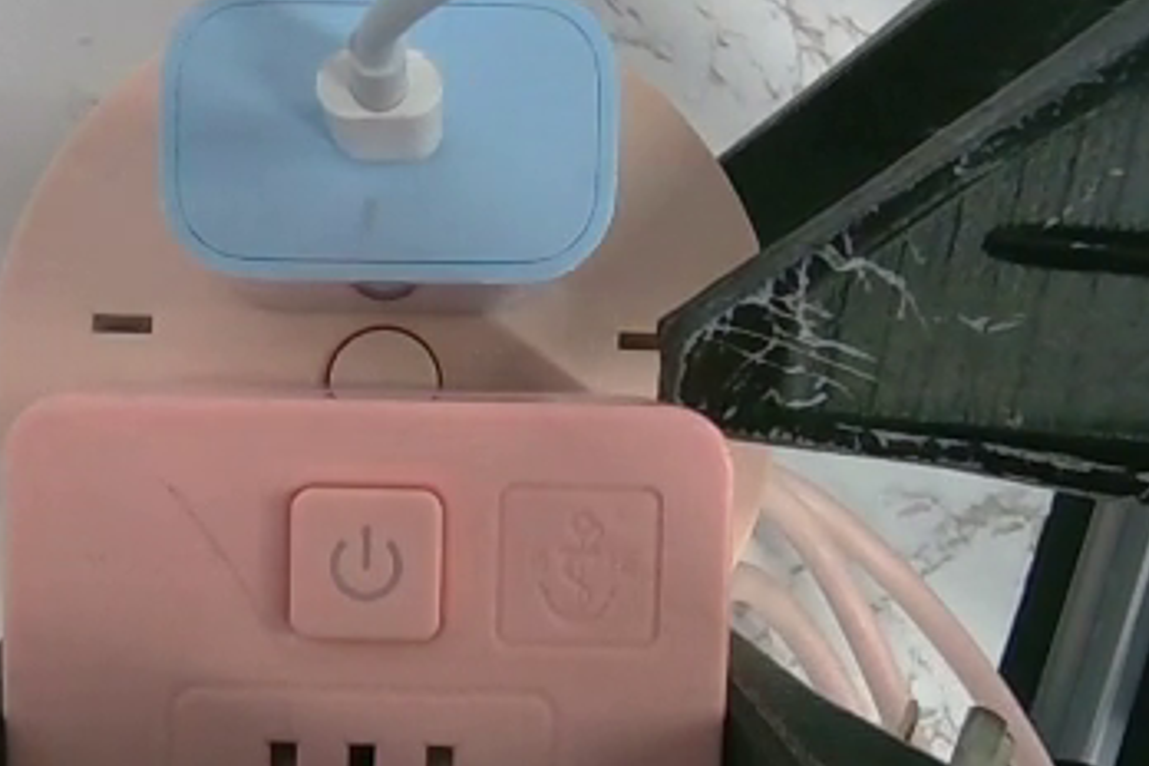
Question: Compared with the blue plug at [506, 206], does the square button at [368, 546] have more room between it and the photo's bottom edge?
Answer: no

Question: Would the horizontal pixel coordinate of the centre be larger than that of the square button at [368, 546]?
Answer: yes

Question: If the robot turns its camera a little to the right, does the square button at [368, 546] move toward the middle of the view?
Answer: no

